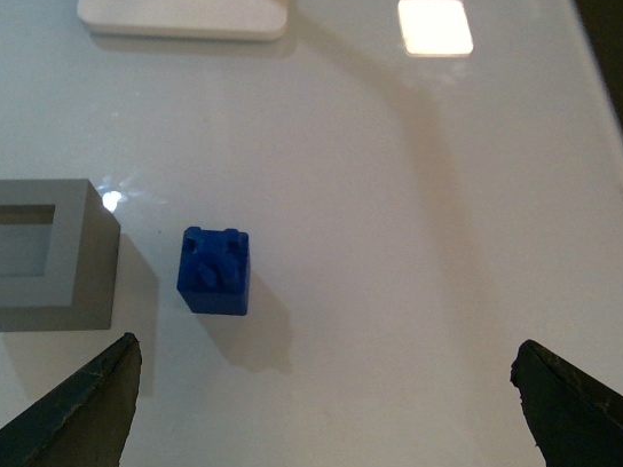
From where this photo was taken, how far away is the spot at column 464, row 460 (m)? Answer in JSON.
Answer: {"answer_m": 0.266}
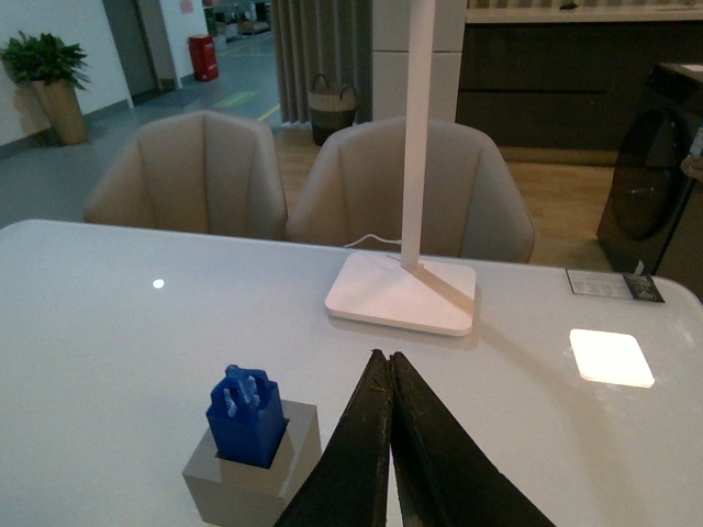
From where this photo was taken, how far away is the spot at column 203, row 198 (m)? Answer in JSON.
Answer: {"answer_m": 1.012}
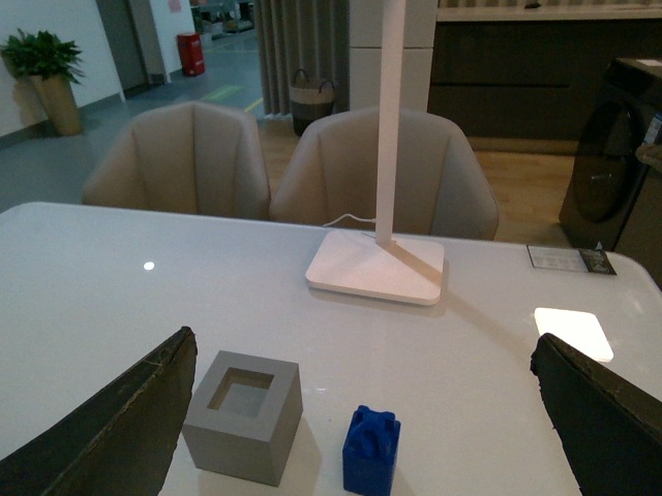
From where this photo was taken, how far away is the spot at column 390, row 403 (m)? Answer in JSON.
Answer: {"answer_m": 0.465}
